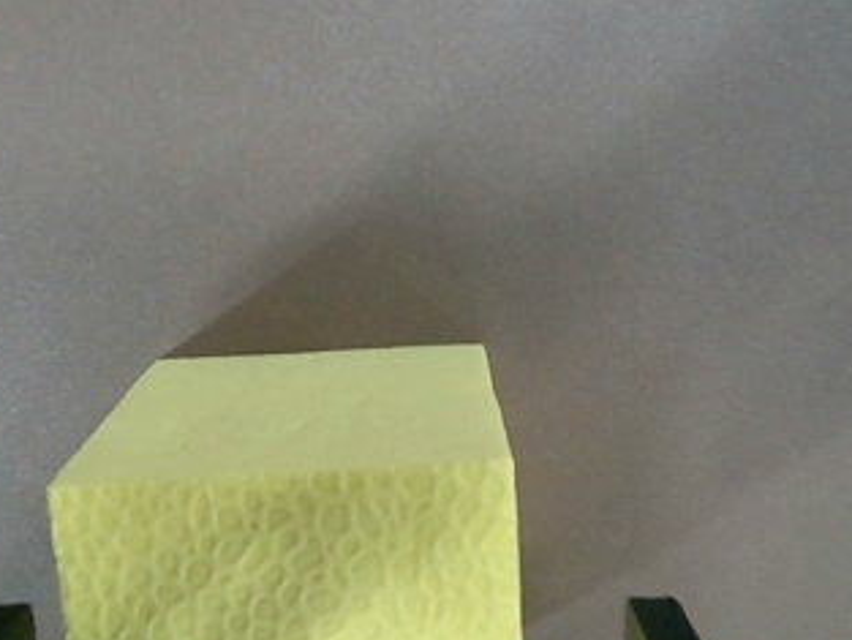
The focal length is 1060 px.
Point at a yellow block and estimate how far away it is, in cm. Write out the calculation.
Pixel: (281, 529)
Opposite edges: (70, 636), (519, 613)
Size in pixels = sqrt((519 - 70)^2 + (636 - 613)^2) = 450 px
Physical size ≈ 5.8 cm
Depth = focal length * physical size / size in pixels = 1060 * 5.8 / 450 = 13.7 cm
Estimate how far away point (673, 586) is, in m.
0.200
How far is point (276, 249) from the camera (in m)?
0.191
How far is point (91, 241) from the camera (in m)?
0.191
